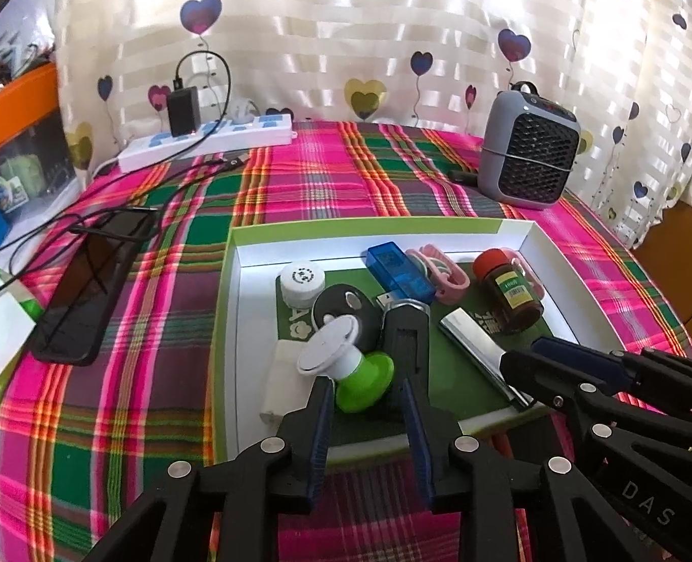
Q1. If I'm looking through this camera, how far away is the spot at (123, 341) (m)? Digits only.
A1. 0.164

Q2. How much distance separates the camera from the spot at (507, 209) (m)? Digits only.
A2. 0.301

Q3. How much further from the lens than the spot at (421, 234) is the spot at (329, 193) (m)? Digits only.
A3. 0.069

